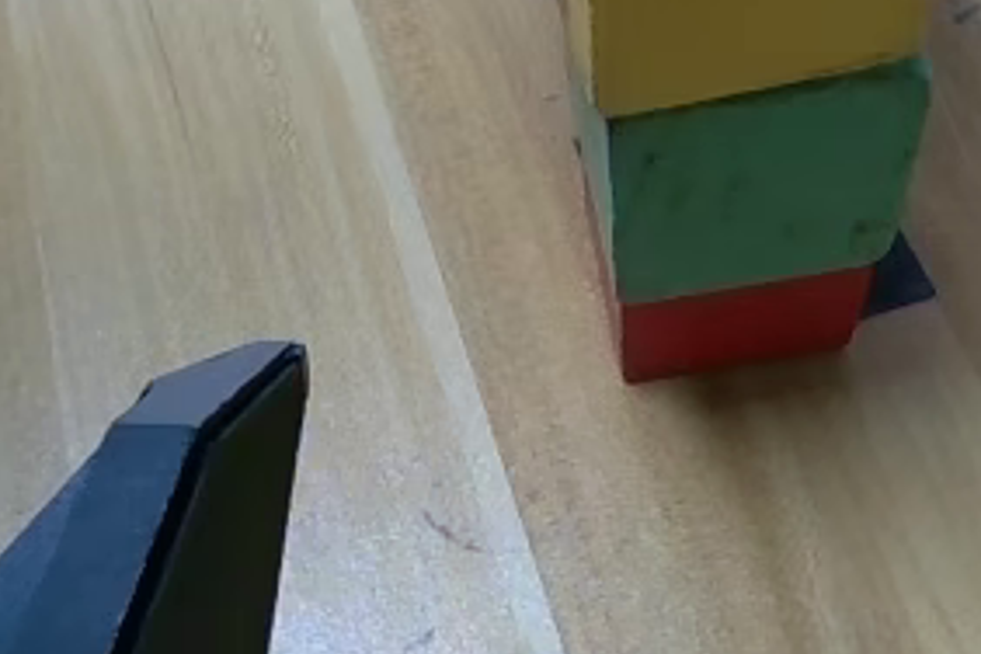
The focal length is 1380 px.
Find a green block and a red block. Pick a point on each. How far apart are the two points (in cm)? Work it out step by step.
Green block: pixel (756, 179), depth ≈ 17.4 cm
Red block: pixel (739, 328), depth ≈ 22.1 cm
Difference across the image ≈ 1.9 cm
Depth difference = 22.1 - 17.4 = 4.7 cm
Straight-line distance = √(difference across the image² + depth difference²) = √(1.9² + 4.7²) = 5.1 cm
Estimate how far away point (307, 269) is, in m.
0.246
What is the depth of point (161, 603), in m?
0.088
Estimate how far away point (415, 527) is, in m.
0.219
